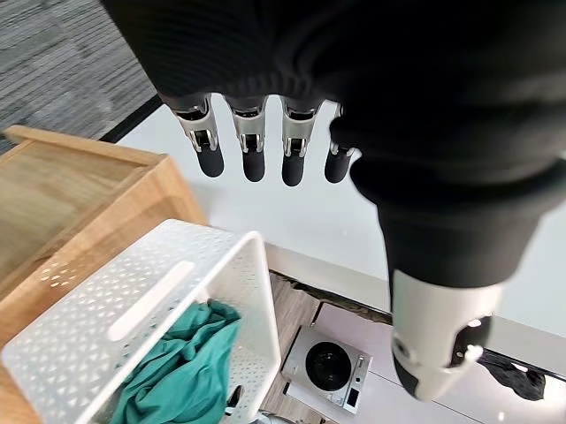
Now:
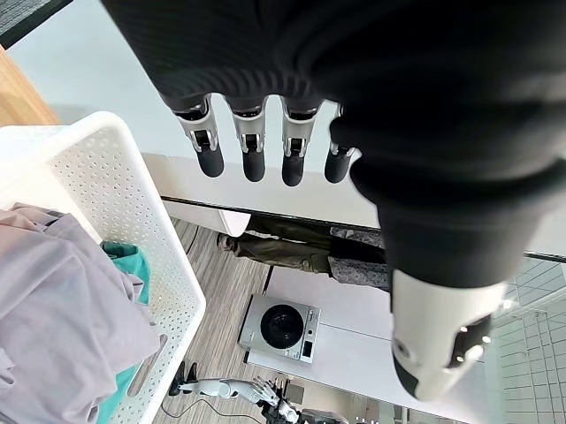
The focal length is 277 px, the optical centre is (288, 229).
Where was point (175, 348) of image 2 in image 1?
[250, 402]
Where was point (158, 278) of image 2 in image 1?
[243, 333]
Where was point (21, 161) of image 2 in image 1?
[192, 272]
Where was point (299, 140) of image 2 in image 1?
on the gripper
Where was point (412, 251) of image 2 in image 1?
on the gripper
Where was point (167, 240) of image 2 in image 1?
[261, 309]
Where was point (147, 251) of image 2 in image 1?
[242, 312]
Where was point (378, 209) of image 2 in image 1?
on the gripper
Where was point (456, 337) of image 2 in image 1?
on the gripper
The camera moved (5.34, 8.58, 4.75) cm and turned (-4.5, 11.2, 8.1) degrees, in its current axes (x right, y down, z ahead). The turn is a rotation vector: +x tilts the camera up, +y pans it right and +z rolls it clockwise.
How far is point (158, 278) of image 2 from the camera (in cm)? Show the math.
Match in image 1: (243, 333)
Lens distortion: small
Corrected for the turn = (243, 333) rotated by (4.5, -11.2, -8.1) degrees = (201, 322)
Parallax in y = 322 - 278 = 44 px
Pixels from centre = 322 - 229 = 93 px
Depth = (focal length · move down - pixels from centre · move ahead) / parallax = (277 · 8.58 - 93 · 4.75) / 44 = (2376.66 - 441.75) / 44 = 1934.91 / 44 = 44.0 cm
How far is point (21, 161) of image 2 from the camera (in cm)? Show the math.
Match in image 1: (192, 272)
Lens distortion: small
Corrected for the turn = (192, 272) rotated by (4.5, -11.2, -8.1) degrees = (134, 271)
Parallax in x = 134 - 21 = 113 px
Pixels from centre = 134 - 288 = -154 px
Depth = (focal length · move right - pixels from centre · move ahead) / parallax = (277 · 5.34 - (-154) · 4.75) / 113 = (1479.18 - (-731.5)) / 113 = 2210.68 / 113 = 19.6 cm
